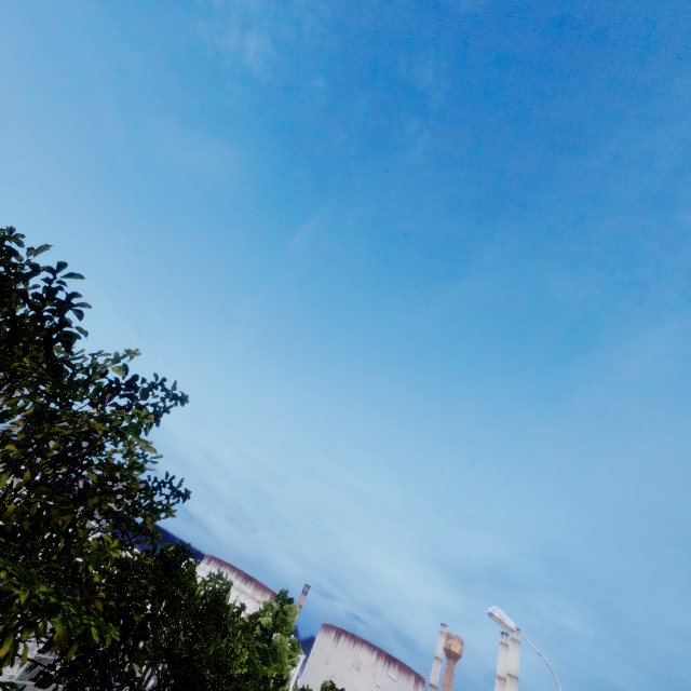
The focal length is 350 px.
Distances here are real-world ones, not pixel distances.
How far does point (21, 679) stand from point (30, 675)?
400 inches

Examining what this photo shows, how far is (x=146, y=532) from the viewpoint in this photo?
623 centimetres

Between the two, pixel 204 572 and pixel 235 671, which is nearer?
pixel 235 671

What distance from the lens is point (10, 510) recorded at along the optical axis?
3398mm

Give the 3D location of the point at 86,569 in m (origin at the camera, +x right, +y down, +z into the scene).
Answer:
(-2.45, 2.13, 3.28)

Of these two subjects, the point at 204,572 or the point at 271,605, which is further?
the point at 204,572

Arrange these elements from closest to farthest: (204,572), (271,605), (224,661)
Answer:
(224,661)
(271,605)
(204,572)

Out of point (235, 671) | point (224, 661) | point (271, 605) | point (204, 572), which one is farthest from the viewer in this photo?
point (204, 572)

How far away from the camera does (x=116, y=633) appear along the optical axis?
309 centimetres

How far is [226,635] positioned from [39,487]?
11615 millimetres

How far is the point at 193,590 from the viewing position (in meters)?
4.97

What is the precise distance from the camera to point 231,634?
37.2 feet

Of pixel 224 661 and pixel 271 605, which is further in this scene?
pixel 271 605

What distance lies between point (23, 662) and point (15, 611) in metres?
1.48

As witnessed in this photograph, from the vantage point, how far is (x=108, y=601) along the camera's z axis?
13.3ft

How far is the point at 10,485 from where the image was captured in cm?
328

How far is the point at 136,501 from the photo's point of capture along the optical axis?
3.76 metres

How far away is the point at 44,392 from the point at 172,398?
12.6 ft

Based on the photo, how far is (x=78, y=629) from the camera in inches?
104

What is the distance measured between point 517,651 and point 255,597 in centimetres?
6142

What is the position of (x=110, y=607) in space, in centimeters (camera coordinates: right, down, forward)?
(-272, 304, 401)

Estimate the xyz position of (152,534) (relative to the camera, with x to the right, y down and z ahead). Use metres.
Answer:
(-3.49, 3.43, 6.25)

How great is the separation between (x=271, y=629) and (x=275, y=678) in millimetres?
11945
